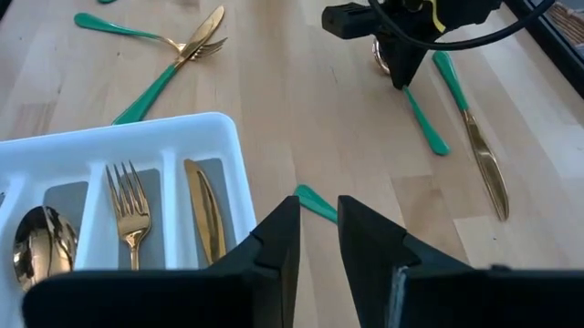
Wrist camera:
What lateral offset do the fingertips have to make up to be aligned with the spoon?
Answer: Approximately 19.4 centimetres left.
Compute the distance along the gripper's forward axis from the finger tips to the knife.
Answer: Around 12.5 centimetres to go.
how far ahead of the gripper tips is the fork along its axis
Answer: Around 12.0 centimetres to go.
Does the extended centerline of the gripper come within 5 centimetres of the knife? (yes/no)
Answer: No.
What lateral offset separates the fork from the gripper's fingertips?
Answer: That's 14.6 centimetres left.
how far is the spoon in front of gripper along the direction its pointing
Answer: Close to 7.9 centimetres.
